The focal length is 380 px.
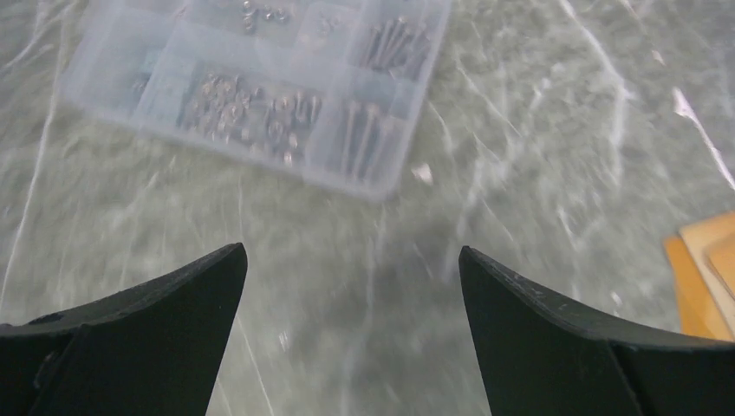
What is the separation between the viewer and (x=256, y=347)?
21.9 cm

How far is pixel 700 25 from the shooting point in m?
0.255

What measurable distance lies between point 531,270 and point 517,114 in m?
0.101

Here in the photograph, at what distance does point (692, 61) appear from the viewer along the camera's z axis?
25.0 centimetres

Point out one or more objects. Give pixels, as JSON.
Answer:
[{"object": "clear parts box", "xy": [260, 78]}]

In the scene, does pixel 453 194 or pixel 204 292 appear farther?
pixel 453 194

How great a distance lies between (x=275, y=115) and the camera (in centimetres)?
23.4

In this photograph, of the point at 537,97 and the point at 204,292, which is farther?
the point at 537,97

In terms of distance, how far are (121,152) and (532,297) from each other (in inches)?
10.28

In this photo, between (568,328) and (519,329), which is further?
(519,329)

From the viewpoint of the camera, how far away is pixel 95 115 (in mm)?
249

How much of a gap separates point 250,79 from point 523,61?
0.599 feet

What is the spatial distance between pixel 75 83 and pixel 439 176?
238mm

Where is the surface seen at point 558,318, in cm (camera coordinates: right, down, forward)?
(4.1, 2.3, 7.9)

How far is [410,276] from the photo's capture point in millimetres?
226

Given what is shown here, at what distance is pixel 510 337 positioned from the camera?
0.098m

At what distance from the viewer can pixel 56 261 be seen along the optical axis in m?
0.232

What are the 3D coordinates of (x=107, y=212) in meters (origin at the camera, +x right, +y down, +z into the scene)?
(-0.166, 0.002, 0.237)
